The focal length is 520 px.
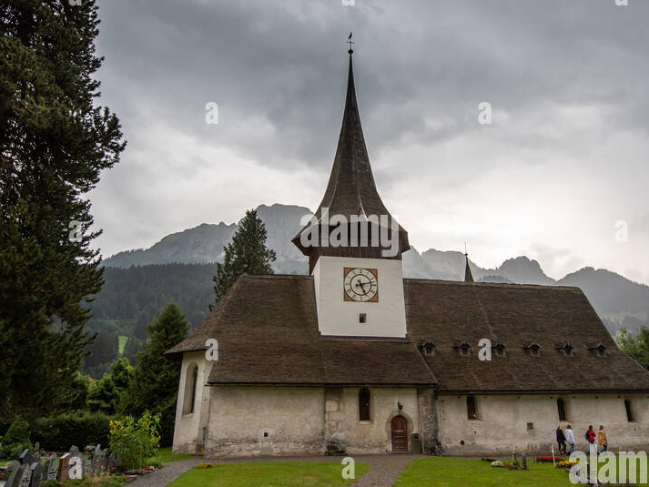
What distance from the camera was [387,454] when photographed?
87.1 ft

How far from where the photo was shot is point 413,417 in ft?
91.1

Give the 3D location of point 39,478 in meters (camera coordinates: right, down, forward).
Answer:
(-8.92, 7.48, 16.35)

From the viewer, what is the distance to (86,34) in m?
18.5

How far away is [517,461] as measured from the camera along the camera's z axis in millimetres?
22970

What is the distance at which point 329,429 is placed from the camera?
26.5 metres

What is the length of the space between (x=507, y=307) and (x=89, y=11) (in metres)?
30.2

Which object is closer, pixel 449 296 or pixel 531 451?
pixel 531 451

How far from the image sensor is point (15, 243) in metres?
14.8

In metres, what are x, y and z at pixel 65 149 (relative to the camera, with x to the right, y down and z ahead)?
(-8.22, -2.92, 17.21)

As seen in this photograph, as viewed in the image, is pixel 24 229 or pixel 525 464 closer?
pixel 24 229

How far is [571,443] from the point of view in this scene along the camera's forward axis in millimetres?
25853

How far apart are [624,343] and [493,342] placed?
22.7 meters

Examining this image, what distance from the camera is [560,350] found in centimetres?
3307

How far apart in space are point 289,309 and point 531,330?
1662cm

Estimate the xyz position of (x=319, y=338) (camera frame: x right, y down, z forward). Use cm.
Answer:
(-20, 571, 3030)

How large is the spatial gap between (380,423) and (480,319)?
11415 mm

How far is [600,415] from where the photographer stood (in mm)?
30143

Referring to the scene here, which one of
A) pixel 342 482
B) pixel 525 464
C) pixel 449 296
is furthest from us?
pixel 449 296

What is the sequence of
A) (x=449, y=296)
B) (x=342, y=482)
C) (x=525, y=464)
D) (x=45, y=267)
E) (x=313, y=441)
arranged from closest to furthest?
(x=45, y=267) → (x=342, y=482) → (x=525, y=464) → (x=313, y=441) → (x=449, y=296)

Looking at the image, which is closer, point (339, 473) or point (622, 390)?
point (339, 473)

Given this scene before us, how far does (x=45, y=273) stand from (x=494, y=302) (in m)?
29.6

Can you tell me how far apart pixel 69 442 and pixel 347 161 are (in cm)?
2459
